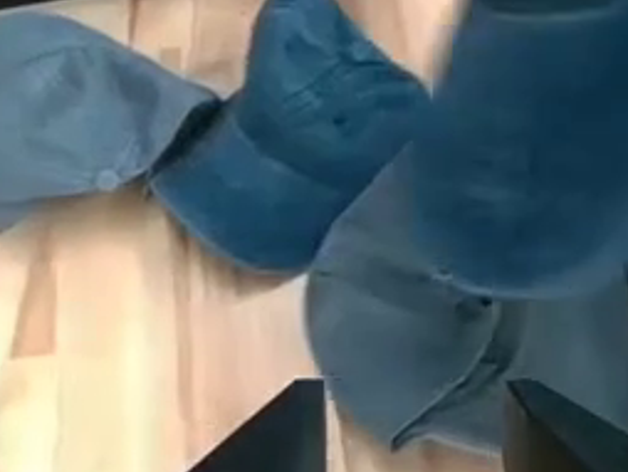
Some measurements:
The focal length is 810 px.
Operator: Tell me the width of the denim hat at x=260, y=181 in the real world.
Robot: Something like 11.7 centimetres.
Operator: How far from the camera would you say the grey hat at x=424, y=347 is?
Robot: Roughly 49.5 centimetres from the viewpoint.
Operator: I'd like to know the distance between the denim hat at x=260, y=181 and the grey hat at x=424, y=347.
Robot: roughly 16.5 centimetres
